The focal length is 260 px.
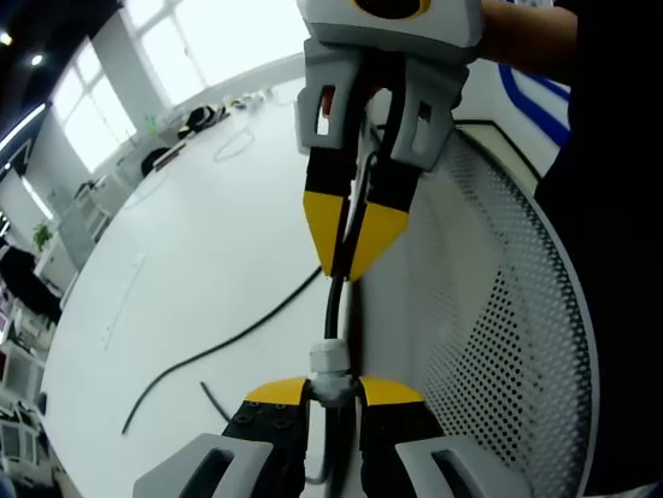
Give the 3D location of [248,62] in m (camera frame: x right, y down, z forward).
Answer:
(-0.738, -1.703, 1.761)

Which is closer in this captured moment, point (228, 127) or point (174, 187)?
point (174, 187)

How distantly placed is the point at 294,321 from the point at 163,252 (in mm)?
441

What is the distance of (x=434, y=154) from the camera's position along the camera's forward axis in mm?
107

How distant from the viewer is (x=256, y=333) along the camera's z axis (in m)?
0.34

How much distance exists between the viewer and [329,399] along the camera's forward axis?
0.10 metres

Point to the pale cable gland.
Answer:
(328, 373)

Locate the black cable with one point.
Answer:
(333, 302)

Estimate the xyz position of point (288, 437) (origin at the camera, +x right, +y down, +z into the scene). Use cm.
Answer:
(-1.3, 5.4, 5.9)

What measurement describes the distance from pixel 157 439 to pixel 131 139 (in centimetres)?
333.3

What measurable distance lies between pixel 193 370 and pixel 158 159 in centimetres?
135.6

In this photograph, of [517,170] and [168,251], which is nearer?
[168,251]

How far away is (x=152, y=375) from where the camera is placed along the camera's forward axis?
326 mm

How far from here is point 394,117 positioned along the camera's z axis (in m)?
0.11

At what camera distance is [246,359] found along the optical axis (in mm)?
315

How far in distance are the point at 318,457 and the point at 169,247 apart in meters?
0.57

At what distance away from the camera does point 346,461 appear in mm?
208

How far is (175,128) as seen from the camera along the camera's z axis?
4.835 ft

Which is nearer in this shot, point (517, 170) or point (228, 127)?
point (228, 127)
